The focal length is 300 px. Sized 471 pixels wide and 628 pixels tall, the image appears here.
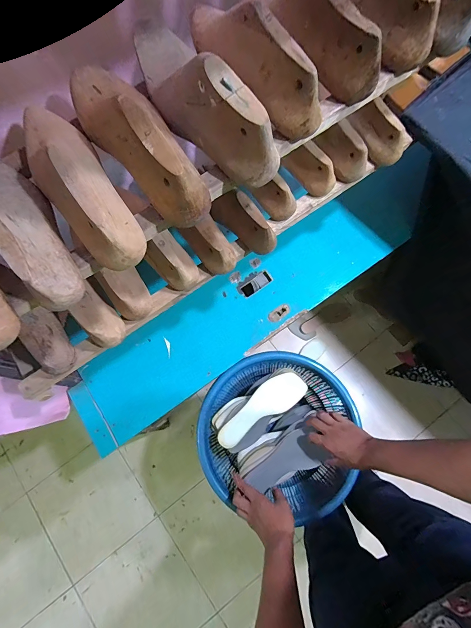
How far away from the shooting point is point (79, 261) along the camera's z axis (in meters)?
0.341

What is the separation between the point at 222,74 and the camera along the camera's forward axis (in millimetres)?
290

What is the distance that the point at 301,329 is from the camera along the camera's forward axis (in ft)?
4.299

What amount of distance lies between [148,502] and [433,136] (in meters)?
1.454

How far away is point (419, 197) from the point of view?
71.3cm

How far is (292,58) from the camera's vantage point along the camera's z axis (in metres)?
0.308

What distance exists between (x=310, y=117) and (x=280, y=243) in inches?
18.18

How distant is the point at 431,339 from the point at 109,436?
3.683ft

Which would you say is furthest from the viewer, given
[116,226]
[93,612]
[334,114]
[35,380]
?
[93,612]

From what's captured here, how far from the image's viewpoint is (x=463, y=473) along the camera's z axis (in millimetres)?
404

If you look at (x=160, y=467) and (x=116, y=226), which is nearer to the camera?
(x=116, y=226)

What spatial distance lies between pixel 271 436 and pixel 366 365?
2.269 feet

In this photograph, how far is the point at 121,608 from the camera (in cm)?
111.8

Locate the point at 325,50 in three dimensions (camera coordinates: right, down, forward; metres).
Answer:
(0.105, -0.309, 0.353)

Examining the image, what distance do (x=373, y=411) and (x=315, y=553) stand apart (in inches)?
27.61

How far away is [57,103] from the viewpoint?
42.7 cm

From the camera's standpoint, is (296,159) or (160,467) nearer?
(296,159)

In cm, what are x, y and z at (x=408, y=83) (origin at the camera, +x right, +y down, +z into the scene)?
(33.3, -44.2, 57.8)

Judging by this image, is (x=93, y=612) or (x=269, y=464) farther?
(x=93, y=612)

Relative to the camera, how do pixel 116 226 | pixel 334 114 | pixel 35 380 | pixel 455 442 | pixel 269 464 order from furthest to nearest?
pixel 269 464 → pixel 35 380 → pixel 455 442 → pixel 334 114 → pixel 116 226

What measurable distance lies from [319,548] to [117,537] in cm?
88.2

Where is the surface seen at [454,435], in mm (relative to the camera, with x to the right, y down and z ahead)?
(870, 480, 1193)

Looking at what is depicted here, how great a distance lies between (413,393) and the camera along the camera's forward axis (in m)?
1.250
